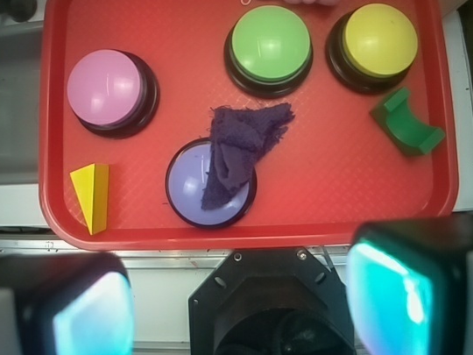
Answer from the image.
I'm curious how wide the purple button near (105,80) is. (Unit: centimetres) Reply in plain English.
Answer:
Roughly 6.4 centimetres.
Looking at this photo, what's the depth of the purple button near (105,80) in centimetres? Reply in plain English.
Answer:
The purple button near (105,80) sits about 24.9 centimetres away.
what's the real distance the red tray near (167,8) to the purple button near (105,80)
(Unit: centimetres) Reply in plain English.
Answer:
Around 10.5 centimetres, point to point.
